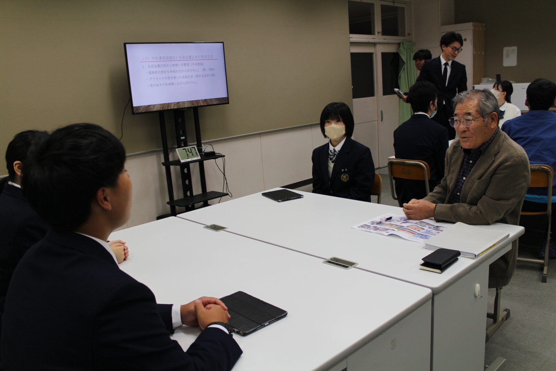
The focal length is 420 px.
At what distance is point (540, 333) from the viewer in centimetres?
224

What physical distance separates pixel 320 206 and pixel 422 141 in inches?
46.2

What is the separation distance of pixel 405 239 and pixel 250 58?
3.56m

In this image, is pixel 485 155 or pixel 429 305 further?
pixel 485 155

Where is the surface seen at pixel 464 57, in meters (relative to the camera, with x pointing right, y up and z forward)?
(3.04, 2.08, 6.87)

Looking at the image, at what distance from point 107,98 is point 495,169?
3.20 metres

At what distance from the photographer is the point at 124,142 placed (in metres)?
3.88

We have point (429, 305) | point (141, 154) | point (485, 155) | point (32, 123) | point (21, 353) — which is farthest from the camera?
point (141, 154)

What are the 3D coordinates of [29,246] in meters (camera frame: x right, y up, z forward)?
(-0.89, -0.22, 1.51)

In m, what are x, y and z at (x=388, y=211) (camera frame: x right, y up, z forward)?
(0.56, -0.13, 2.15)

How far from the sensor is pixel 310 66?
5.43 m

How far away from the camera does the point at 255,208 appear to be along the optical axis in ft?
7.85

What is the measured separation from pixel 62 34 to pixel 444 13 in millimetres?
6074

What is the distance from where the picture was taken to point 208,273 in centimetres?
154

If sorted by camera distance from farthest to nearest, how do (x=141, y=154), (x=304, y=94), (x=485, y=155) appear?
(x=304, y=94) > (x=141, y=154) > (x=485, y=155)

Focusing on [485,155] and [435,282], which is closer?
[435,282]

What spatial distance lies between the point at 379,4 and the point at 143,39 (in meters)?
4.00

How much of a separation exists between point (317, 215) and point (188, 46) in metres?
2.55

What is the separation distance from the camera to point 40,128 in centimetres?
340

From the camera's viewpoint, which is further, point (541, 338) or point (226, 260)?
point (541, 338)

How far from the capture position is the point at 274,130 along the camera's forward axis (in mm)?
5141

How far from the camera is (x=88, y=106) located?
3.64 meters

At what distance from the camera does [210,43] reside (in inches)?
162
